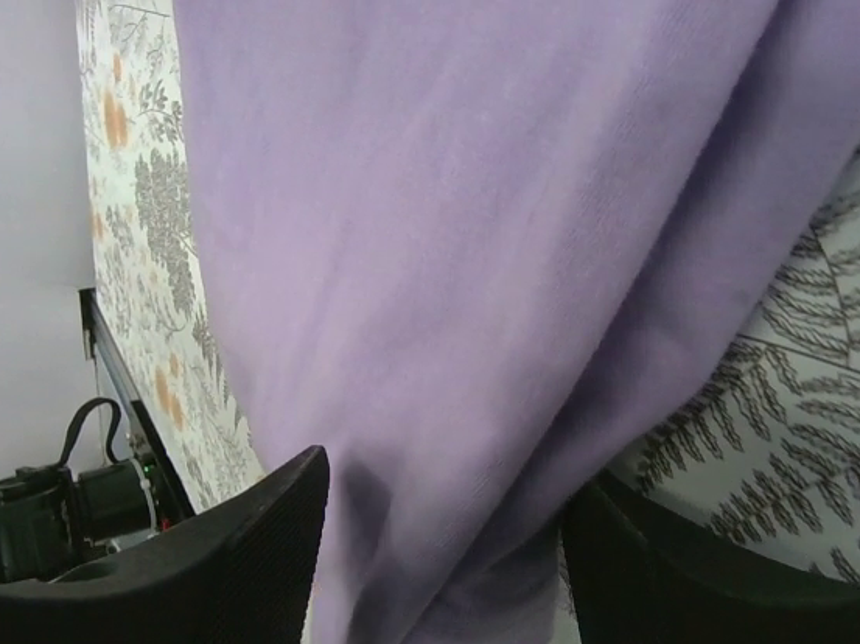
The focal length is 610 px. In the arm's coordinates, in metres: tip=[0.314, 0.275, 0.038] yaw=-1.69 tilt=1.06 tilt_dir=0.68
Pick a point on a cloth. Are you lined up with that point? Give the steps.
Cloth: at (493, 226)
Where the gripper would land if it went straight down: (441, 458)
Gap right in the picture ≈ 0.019 m
Gap up in the picture ≈ 0.055 m
Picture right, in the arm's axes = (cos(yaw), sin(yaw)) = (cos(-1.69), sin(-1.69)) = (-0.119, -0.993)
Picture up, in the arm's axes = (-sin(yaw), cos(yaw)) = (0.993, -0.119)
Move = gap right × picture right + gap up × picture up = 0.019 × (-0.119, -0.993) + 0.055 × (0.993, -0.119) = (0.052, -0.025) m
Target = tip + move = (0.314, 0.275) + (0.052, -0.025) = (0.366, 0.250) m
Distance to move = √(0.052² + (-0.025)²) = 0.058 m
Lined up (within 0.02 m)? 0.058 ≥ 0.02, so no
